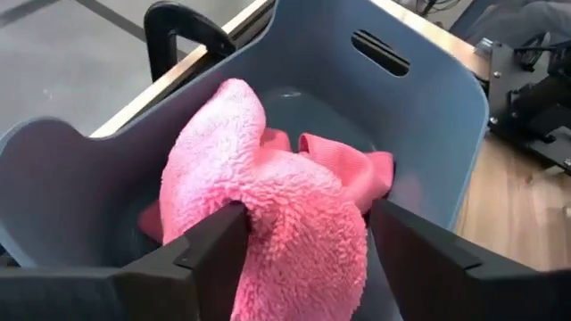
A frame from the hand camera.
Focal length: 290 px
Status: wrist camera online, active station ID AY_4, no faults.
**Would you say the point at (472, 67) or the point at (247, 305) is farther from the camera?**
The point at (472, 67).

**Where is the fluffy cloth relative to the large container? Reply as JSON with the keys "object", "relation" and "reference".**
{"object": "fluffy cloth", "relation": "in", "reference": "large container"}

**Estimate the distance that separates the pink towel at pixel (285, 214) and the point at (247, 305). Round it.**
4cm.

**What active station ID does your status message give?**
Station ID AY_4

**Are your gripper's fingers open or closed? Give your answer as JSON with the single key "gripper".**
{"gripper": "open"}

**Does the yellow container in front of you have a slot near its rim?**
The container with a slot near its rim is blue-grey, not yellow.

**If I'm looking through this camera, how far away is the pink towel at pixel (285, 214)? Round it.**
10cm.

